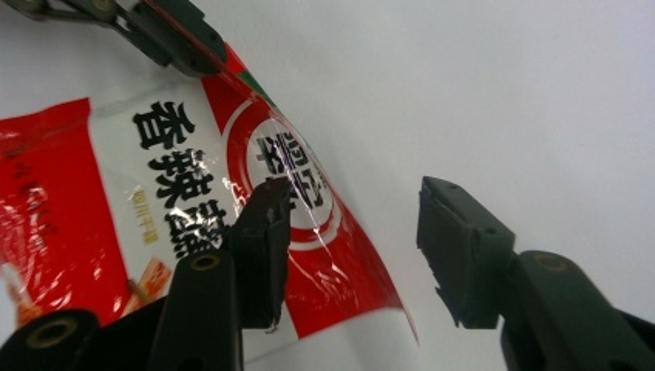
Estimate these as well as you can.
How distant is the point at x=73, y=45 from the packet at x=176, y=209 (centimeters)? No need to be exact. Return JSON. -> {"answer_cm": 12}
Depth estimate for the point at x=189, y=127, please. (Unit: centimeters) No need to be exact. Return JSON. -> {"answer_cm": 17}
Ranking the packet at x=176, y=209 and the point at x=73, y=45 by distance from the camera, which comes out farther? Return JSON. -> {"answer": "point at x=73, y=45"}
Camera distance of the point at x=366, y=283 (centimeters)? No need to be exact. Return JSON. -> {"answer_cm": 15}
From where this photo was taken, how far away is the point at x=59, y=125 (centimeters)? No need to be exact. Return JSON. -> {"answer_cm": 16}
